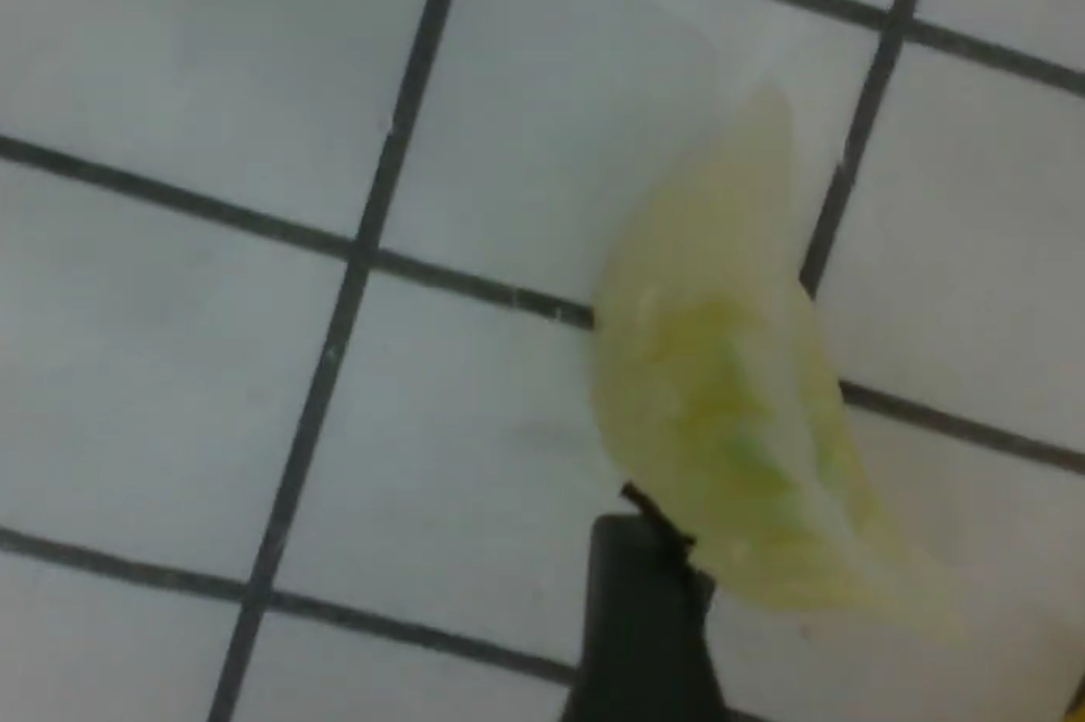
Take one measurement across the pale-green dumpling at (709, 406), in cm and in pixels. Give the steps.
Actual span: about 2.7 cm
Edge pixels: (605, 441), (831, 367)
Span in the image = sqrt((831 - 605)^2 + (441 - 367)^2) = 238 px
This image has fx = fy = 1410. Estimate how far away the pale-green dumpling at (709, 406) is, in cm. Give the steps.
Depth = focal length * actual span / span in the image = 1410 * 2.7 / 238 = 16.0 cm
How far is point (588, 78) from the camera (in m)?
0.15
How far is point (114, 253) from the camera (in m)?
0.14
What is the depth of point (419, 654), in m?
0.15
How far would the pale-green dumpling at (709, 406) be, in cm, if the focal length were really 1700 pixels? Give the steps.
Depth = focal length * actual span / span in the image = 1700 * 2.7 / 238 = 19.3 cm
